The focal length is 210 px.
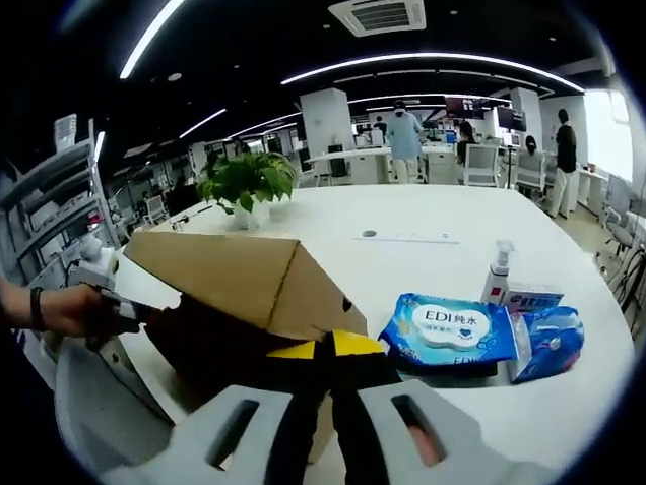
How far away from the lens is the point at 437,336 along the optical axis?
212 mm

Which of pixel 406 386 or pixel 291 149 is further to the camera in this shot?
pixel 291 149

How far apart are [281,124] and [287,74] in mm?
2148

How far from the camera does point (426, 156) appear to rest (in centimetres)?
254.5

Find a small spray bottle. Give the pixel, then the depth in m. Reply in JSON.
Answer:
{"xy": [497, 271], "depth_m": 0.221}

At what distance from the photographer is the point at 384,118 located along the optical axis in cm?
530.4

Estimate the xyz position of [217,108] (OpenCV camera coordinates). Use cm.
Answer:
(-266.4, -337.7, 414.7)

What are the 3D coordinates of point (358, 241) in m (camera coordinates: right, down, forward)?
(0.091, -0.003, 0.553)

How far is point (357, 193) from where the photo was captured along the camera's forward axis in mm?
966

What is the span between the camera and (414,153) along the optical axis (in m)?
2.388

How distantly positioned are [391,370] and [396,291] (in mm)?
312

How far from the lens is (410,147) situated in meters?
2.356

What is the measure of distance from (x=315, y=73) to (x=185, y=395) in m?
4.683

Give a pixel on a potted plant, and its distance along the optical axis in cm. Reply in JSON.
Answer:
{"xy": [248, 187], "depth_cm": 68.6}

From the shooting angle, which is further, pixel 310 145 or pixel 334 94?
pixel 310 145

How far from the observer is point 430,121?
4715 mm

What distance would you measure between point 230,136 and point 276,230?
6015 millimetres

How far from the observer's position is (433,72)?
3.179 metres

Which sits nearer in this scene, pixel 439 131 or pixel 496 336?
pixel 496 336
